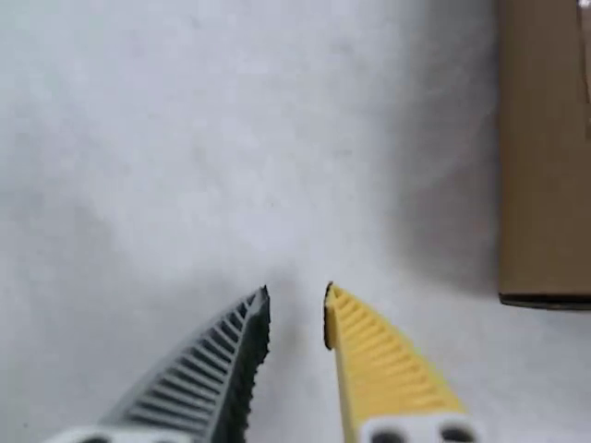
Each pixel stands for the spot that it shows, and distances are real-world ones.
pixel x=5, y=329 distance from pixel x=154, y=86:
0.12 m
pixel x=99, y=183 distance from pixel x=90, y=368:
0.08 m
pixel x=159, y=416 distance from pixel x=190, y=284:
0.09 m
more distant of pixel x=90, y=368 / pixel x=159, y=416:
pixel x=90, y=368
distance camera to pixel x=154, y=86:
0.19 m
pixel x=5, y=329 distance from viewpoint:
0.17 m
